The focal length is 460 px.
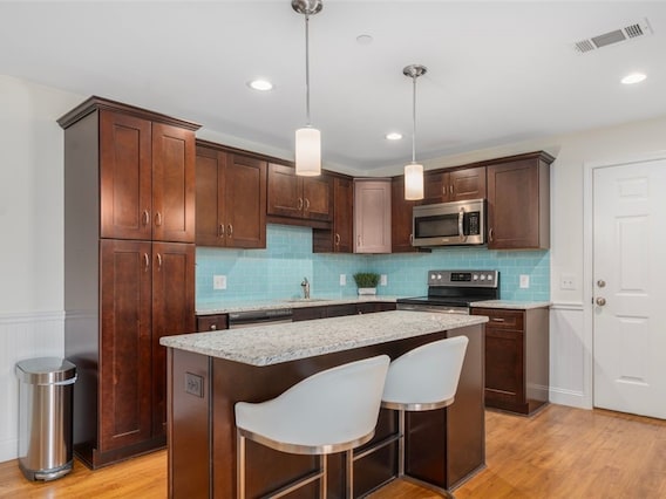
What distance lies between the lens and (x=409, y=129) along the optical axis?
13.5 ft

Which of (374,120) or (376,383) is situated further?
(374,120)

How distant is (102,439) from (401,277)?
3459mm

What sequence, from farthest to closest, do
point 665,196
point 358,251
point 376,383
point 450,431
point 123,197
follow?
point 358,251, point 665,196, point 123,197, point 450,431, point 376,383

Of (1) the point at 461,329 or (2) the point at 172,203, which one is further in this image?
(2) the point at 172,203

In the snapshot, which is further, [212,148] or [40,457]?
[212,148]

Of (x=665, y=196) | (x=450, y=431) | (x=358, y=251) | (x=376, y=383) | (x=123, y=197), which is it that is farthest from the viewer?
(x=358, y=251)

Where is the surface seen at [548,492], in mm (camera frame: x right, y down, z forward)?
(1171, 1323, 2475)

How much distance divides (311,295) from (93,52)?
310 cm

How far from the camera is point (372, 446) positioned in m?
2.46

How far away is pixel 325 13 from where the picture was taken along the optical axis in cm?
220

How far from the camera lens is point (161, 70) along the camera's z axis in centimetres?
289

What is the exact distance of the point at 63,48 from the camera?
2606 mm

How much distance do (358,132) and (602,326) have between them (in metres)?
2.74

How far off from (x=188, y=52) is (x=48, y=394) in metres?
2.14

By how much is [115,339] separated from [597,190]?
396cm

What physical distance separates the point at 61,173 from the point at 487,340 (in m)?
3.52

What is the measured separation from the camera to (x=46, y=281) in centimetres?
312

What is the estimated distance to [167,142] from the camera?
125 inches

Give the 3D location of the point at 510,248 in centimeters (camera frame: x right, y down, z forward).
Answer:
(163, -1, 417)

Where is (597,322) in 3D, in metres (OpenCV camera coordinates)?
(2.31, 0.64, 3.95)

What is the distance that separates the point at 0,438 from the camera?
2.92 meters

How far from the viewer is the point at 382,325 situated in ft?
7.78
